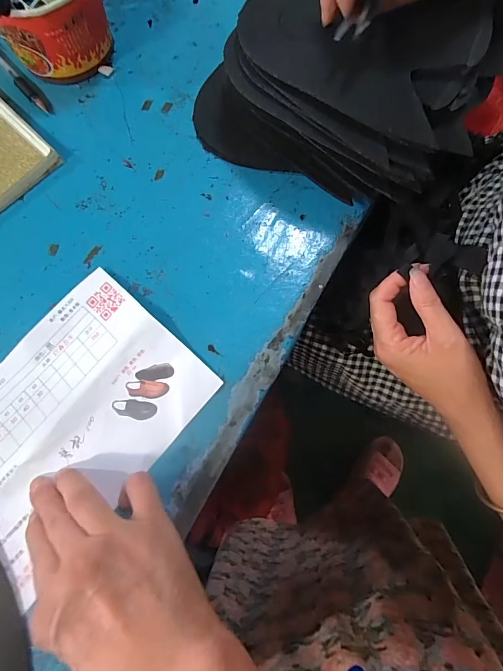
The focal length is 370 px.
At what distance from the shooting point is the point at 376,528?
0.562 metres

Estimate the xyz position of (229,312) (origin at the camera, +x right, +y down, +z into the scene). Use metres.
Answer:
(-0.019, -0.025, 0.317)

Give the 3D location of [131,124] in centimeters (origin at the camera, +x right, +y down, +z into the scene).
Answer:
(-12.1, -21.5, 34.0)

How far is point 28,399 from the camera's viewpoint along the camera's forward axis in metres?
0.308

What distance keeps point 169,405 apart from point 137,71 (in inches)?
13.39

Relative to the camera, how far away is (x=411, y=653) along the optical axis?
339mm

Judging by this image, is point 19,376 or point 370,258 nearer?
point 19,376

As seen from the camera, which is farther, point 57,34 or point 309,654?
point 309,654

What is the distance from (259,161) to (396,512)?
569 millimetres

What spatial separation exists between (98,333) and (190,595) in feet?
0.618

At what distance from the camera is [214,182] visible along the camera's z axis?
1.085 ft

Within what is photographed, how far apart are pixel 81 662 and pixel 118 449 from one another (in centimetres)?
11.9

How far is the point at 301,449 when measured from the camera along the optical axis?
1235 mm

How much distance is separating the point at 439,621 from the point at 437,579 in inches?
3.19

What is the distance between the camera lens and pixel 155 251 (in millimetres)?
323

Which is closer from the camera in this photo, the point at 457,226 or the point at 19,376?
the point at 19,376

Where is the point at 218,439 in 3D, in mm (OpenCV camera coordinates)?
(-26, 75, 304)

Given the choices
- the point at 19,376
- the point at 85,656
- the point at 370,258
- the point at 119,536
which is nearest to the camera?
the point at 85,656

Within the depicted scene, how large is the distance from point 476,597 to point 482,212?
18.84 inches

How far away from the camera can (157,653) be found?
0.674 ft

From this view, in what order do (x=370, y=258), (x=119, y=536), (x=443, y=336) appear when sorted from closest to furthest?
(x=119, y=536)
(x=443, y=336)
(x=370, y=258)

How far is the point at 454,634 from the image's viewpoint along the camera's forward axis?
14.40 inches

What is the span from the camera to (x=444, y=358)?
0.275m
